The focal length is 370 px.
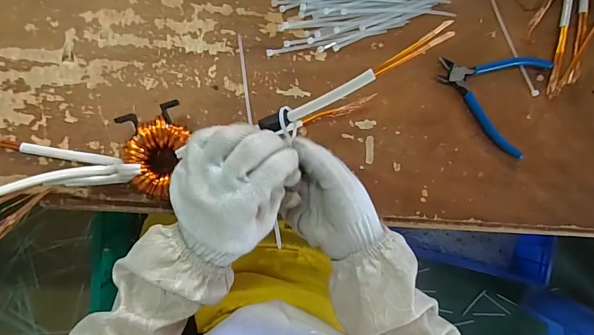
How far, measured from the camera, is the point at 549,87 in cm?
47.3

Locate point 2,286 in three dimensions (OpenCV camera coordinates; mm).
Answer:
(-816, 330, 1039)

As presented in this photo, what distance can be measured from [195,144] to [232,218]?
6.7 centimetres

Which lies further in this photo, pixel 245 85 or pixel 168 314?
pixel 245 85

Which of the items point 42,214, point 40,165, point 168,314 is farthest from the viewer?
point 42,214

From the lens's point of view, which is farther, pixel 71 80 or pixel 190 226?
pixel 71 80

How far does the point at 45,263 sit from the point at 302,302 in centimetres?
95.6

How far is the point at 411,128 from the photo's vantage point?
0.454 m

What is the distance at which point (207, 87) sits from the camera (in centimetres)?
42.5

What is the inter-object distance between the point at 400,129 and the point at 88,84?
35.9 cm

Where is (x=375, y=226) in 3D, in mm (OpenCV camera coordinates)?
(74, 56, 352)

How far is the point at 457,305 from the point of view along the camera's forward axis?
1.235m

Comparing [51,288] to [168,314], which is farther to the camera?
[51,288]

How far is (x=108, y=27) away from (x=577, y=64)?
0.563 meters

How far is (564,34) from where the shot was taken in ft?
1.530

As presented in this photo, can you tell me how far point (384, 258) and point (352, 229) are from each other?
0.133 feet

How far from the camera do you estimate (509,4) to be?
18.66 inches

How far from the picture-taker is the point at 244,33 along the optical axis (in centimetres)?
43.4

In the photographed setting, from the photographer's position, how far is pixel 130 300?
32.3cm

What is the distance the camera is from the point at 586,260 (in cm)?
141.5

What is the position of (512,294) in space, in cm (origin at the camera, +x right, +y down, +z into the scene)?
(69.5, 41.0, 120.8)

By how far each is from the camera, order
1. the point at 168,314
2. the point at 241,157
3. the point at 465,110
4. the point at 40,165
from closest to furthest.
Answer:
the point at 241,157
the point at 168,314
the point at 40,165
the point at 465,110

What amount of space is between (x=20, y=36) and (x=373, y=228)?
0.421m
